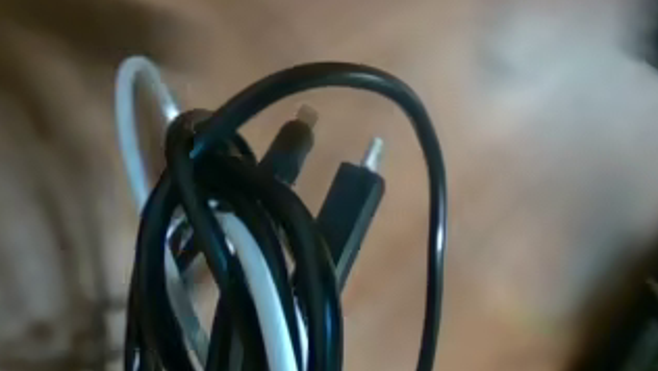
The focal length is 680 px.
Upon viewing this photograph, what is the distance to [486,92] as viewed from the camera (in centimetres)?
26.3

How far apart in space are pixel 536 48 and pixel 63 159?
198 millimetres

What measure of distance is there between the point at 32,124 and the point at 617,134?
0.917 feet

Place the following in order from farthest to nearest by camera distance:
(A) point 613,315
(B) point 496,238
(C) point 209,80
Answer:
(A) point 613,315, (B) point 496,238, (C) point 209,80

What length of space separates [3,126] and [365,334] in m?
0.135

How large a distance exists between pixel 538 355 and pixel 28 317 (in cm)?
23.7

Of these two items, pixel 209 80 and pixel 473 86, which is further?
pixel 473 86

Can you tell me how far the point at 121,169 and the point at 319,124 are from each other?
6.6cm

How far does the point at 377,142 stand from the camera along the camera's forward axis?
21.5 centimetres

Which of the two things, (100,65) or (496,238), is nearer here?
(100,65)

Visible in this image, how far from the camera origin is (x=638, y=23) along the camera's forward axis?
0.340 meters

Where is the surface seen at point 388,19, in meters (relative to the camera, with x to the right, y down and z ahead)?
(0.018, -0.052, 0.223)

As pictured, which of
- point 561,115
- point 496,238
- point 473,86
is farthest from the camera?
point 561,115

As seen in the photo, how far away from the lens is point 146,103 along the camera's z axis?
16.9 centimetres

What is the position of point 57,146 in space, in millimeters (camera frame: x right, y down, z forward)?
(-62, -9, 154)

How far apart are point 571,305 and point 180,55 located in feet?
0.779

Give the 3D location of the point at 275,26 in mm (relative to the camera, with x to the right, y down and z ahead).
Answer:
(-15, -44, 193)

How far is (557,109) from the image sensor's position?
0.981 feet

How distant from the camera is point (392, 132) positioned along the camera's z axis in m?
0.230

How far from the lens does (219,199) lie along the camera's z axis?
0.093 m

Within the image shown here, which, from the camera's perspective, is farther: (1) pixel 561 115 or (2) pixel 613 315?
(2) pixel 613 315

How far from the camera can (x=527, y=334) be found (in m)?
0.304

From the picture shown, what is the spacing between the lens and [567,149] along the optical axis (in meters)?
0.309
